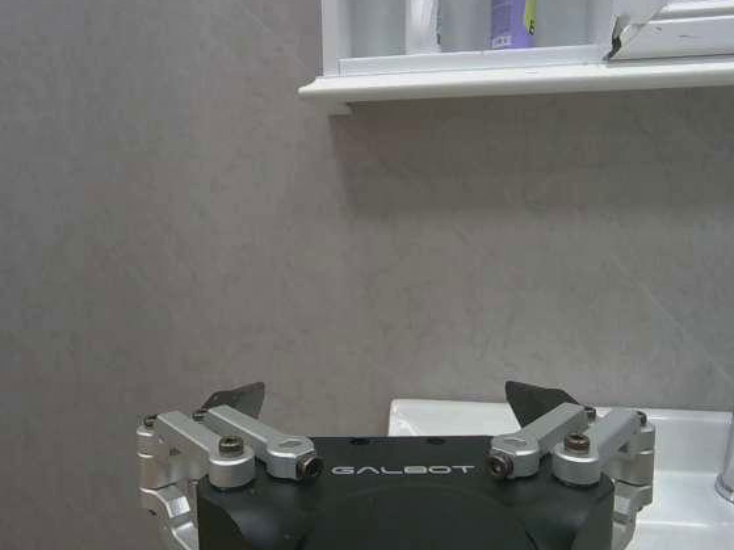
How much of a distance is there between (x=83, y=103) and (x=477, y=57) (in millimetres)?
520

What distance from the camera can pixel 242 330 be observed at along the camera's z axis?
702 mm

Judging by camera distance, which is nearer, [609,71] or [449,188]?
[609,71]

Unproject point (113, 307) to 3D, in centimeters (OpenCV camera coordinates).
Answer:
(-36.0, 4.7, 72.6)

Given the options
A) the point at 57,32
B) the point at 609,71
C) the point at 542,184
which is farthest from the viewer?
the point at 57,32

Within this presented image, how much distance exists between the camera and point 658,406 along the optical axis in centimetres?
63.7

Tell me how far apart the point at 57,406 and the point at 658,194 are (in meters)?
0.87

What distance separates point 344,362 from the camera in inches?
27.09

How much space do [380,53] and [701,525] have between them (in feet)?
2.05

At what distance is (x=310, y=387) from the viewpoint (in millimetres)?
702

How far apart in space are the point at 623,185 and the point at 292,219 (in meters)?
0.40

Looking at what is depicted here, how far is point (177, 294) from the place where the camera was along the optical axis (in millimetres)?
707

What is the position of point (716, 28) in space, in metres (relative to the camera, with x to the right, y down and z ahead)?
(0.310, -0.220, 0.459)

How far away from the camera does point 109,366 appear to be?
743 mm

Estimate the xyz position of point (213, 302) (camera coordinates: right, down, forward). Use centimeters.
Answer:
(-21.0, 3.8, 70.1)

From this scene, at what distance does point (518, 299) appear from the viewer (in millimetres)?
640

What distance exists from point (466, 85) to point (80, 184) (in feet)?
1.76

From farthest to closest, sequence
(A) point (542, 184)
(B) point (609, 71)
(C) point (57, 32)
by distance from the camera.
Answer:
(C) point (57, 32)
(A) point (542, 184)
(B) point (609, 71)

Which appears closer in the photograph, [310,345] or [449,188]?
[449,188]

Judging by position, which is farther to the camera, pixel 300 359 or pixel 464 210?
pixel 300 359

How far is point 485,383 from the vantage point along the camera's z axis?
2.180ft

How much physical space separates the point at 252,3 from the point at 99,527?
0.80m

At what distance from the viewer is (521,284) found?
63.5cm
